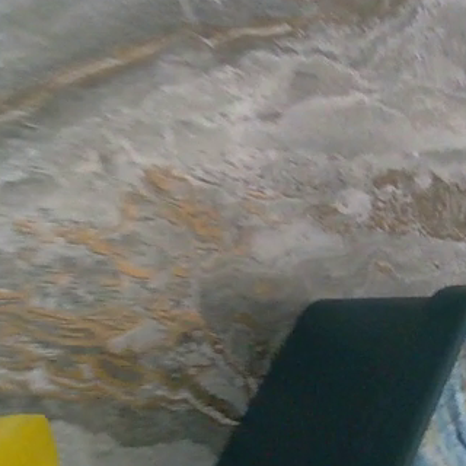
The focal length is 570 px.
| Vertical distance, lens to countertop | 167 millimeters |
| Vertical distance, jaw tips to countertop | 86 millimeters |
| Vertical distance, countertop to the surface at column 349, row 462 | 60 millimeters |
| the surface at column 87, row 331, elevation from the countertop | 0 millimeters |
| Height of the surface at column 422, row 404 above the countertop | 73 millimeters |
